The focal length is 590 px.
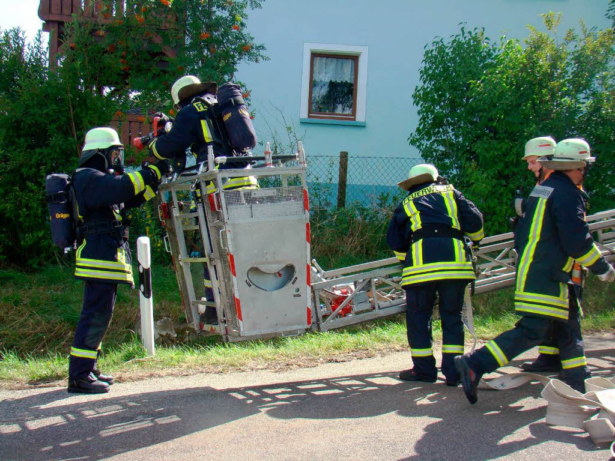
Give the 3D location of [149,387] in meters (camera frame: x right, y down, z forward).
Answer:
(-1.21, 1.20, 4.50)

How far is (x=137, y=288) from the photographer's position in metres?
7.66

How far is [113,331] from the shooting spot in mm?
6996

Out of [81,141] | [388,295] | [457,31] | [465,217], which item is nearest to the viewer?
[465,217]

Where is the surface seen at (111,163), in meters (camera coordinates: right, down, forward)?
(-1.57, -0.54, 4.69)

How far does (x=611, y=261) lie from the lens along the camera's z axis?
5496 mm

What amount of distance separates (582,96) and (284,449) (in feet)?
23.5

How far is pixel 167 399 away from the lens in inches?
165

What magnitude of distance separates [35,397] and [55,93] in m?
4.81

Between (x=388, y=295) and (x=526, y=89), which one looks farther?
(x=526, y=89)

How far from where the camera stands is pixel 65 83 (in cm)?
775

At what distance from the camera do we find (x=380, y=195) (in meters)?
9.44

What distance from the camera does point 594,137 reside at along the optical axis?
7934mm

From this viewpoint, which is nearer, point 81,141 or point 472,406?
point 472,406

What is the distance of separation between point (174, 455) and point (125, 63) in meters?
6.48

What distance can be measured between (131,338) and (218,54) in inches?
161

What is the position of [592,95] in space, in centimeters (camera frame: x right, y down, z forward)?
(391, -186, 805)

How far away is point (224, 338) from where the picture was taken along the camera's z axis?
14.8ft

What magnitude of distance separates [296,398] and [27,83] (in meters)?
5.92

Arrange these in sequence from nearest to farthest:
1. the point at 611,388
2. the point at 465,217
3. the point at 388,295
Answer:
the point at 611,388, the point at 465,217, the point at 388,295

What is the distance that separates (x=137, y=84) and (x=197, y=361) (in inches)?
180

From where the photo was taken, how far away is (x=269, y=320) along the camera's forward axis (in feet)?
14.0

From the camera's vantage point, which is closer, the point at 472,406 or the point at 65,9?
the point at 472,406
